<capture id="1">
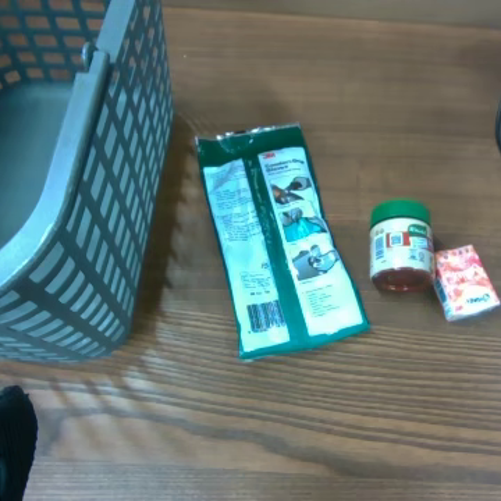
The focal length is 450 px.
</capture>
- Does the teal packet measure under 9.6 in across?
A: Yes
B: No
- A
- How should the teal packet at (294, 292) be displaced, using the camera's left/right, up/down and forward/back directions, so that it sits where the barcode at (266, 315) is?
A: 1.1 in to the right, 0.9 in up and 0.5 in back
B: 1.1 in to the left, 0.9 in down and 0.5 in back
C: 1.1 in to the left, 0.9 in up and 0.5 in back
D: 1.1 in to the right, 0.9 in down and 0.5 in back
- B
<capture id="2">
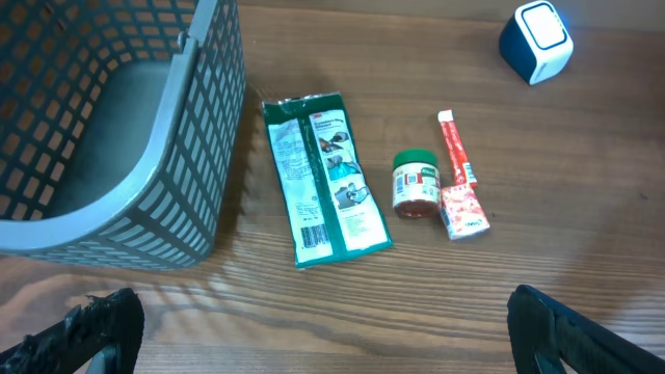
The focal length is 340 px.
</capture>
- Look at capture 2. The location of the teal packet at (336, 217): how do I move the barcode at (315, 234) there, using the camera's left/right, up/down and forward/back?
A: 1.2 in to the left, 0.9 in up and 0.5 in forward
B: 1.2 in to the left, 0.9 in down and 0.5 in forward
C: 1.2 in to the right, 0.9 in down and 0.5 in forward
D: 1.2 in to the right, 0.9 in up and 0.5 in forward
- D
